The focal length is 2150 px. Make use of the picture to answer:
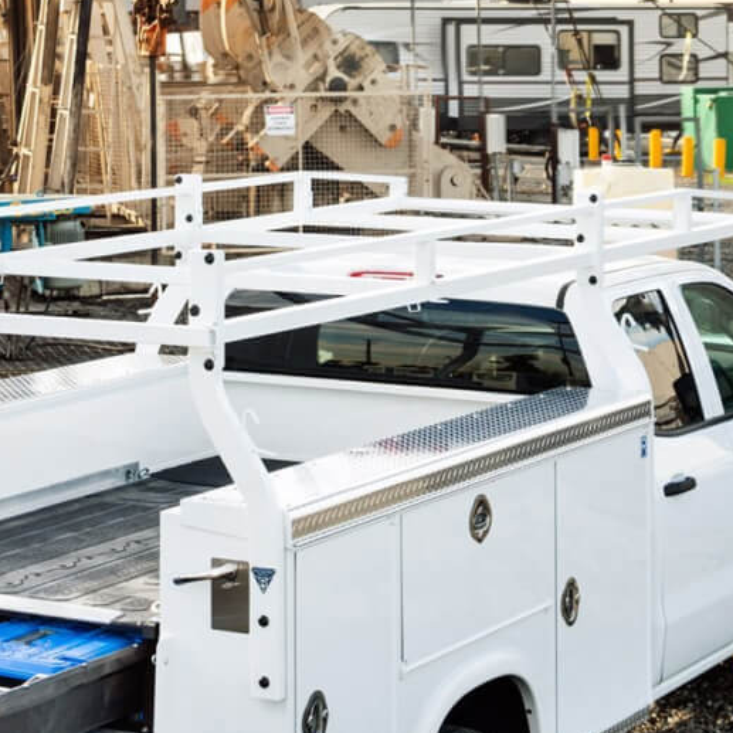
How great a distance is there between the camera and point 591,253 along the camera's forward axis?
6.28 meters

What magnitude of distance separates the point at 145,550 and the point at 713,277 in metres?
2.54

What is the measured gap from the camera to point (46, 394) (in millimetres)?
6392

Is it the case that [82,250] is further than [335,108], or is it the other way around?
[335,108]

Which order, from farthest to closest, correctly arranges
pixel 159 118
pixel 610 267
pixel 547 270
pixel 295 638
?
pixel 159 118 → pixel 610 267 → pixel 547 270 → pixel 295 638

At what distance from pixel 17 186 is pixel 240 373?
1496cm

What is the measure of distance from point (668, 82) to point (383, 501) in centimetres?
3324

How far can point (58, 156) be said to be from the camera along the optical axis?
20609 mm

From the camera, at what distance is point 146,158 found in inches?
871

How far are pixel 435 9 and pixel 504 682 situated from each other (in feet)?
105

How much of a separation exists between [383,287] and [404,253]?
7.52 ft

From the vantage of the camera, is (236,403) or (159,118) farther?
(159,118)

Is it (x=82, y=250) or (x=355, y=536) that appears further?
(x=82, y=250)

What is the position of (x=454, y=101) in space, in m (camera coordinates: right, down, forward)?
(1.51, -4.58, 37.52)

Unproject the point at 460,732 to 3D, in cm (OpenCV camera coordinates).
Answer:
(23, 91, 537)

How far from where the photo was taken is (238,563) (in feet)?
15.0

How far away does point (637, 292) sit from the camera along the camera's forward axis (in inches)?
269

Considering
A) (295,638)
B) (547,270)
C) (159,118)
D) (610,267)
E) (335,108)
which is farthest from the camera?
(335,108)

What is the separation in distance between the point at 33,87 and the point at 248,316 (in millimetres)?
17877

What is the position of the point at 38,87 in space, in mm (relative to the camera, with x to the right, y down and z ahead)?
(-3376, -2884, 22078)

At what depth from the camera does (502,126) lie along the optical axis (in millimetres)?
26351

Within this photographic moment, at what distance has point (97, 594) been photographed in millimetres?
5260

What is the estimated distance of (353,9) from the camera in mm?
38980
